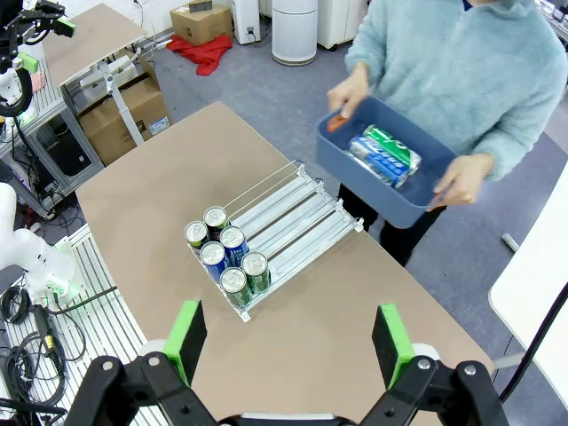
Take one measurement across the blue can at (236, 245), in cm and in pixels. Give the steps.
Actual span ≈ 4.5 cm
Endpoints: (225, 250), (246, 241)
Span in pixels = √((246 - 225)² + (250 - 241)²) = 23 px
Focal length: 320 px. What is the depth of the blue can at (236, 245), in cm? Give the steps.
Distance = focal length × actual span / span in pixels = 320 × 4.5 / 23 = 62.6 cm
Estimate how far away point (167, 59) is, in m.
2.735
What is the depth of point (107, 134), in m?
1.830
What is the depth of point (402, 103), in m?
0.705
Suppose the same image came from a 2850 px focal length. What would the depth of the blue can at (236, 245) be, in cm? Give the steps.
Distance = focal length × actual span / span in pixels = 2850 × 4.5 / 23 = 557.6 cm
